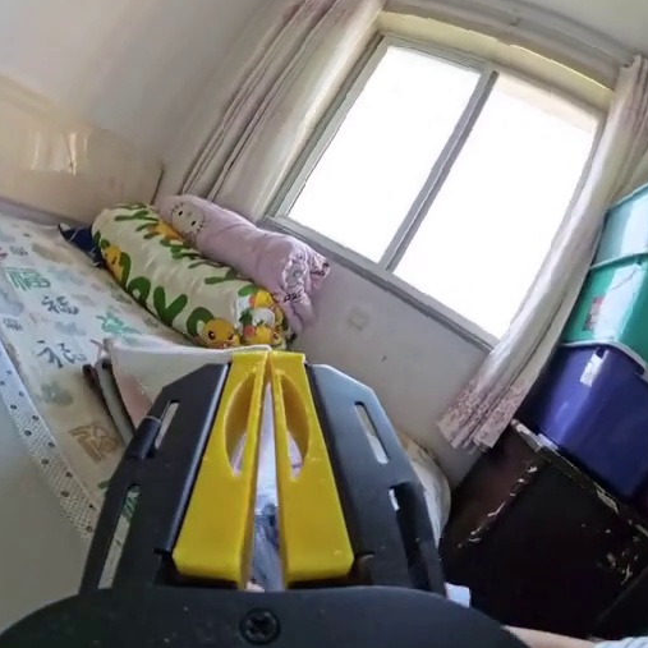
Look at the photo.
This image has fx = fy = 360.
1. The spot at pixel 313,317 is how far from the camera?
168.5 centimeters
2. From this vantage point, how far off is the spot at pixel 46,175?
142.8 centimeters
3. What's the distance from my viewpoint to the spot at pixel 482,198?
172.1 centimeters
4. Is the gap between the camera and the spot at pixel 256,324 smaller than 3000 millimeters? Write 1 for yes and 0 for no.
1
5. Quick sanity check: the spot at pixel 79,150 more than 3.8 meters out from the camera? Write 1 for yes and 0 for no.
0
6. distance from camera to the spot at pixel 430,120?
182.8 centimeters
